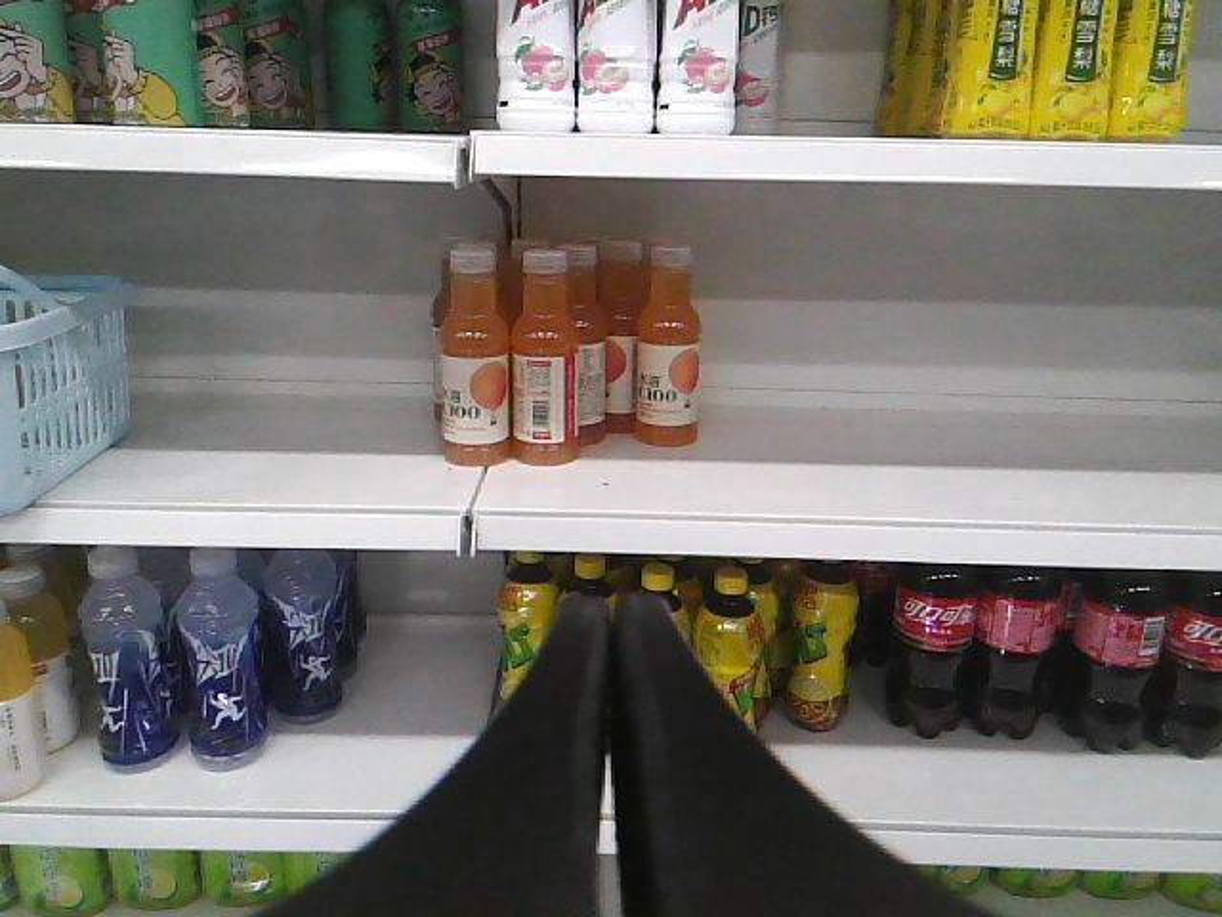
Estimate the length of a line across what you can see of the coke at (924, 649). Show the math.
Actual span ≈ 6.4 cm
Endpoints: (896, 646), (962, 654)
Span in pixels = √((962 - 896)² + (654 - 646)²) = 66 px
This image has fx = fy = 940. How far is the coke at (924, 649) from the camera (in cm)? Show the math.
Depth = focal length × actual span / span in pixels = 940 × 6.4 / 66 = 91.2 cm
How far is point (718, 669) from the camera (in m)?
0.886
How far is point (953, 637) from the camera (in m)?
0.952
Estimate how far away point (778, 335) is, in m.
1.082
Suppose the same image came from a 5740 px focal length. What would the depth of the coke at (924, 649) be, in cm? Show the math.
Depth = focal length × actual span / span in pixels = 5740 × 6.4 / 66 = 556.6 cm
